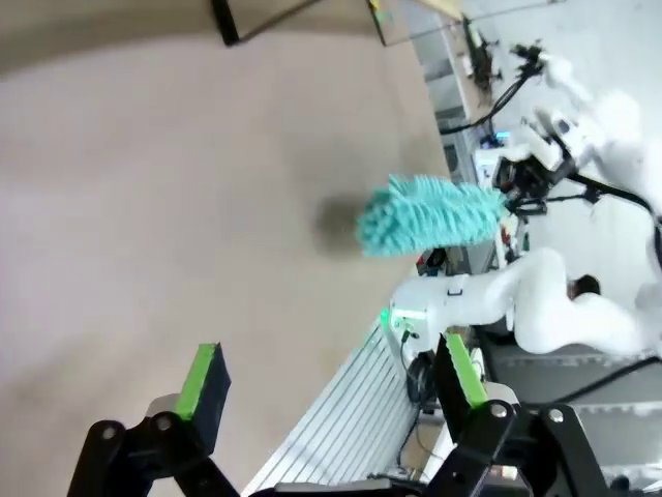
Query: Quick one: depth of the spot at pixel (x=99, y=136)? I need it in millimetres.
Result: 235 millimetres.
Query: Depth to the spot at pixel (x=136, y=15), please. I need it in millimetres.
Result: 249 millimetres.
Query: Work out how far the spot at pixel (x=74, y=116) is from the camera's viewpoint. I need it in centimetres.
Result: 21.6 centimetres.
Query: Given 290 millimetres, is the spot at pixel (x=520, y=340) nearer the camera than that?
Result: No.
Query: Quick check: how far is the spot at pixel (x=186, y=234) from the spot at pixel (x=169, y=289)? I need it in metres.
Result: 0.049 metres.
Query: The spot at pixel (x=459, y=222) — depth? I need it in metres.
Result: 0.490 metres.
